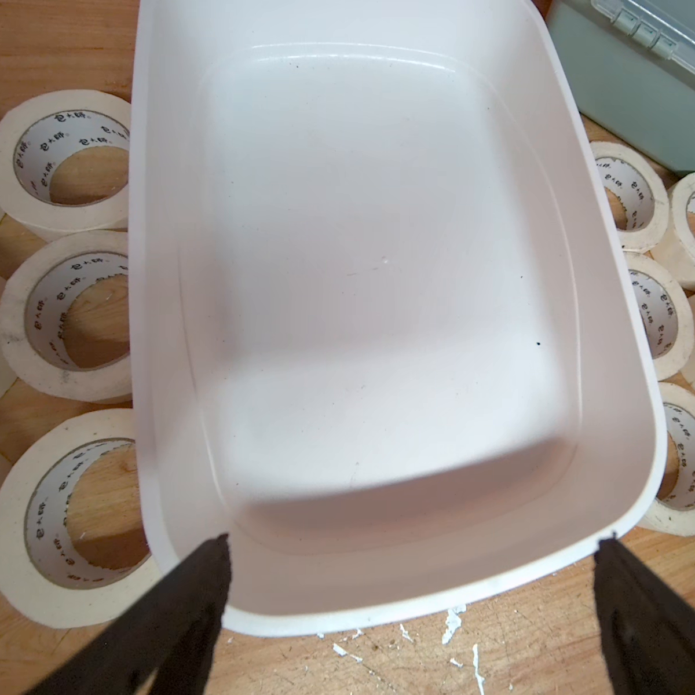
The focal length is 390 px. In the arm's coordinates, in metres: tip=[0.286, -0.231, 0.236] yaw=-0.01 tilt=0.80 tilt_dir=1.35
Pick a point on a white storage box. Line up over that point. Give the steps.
White storage box: pixel (398, 409)
Where the gripper would land: (347, 497)
Error right in the picture ≈ 0.038 m
Error up in the picture ≈ 0.063 m
Picture right, in the arm's axes = (cos(yaw), sin(yaw)) = (cos(-0.01), sin(-0.01)) = (1.000, -0.010)
Picture up, in the arm's axes = (-sin(yaw), cos(yaw)) = (0.010, 1.000)
Move = error right × picture right + error up × picture up = 0.038 × (1.000, -0.010) + 0.063 × (0.010, 1.000) = (0.039, 0.063) m
Target = tip + move = (0.286, -0.231) + (0.039, 0.063) = (0.325, -0.168) m
Distance to move = √(0.039² + 0.063²) = 0.074 m
Lined up before the move (within 0.02 m)? 0.074 ≥ 0.02, so no
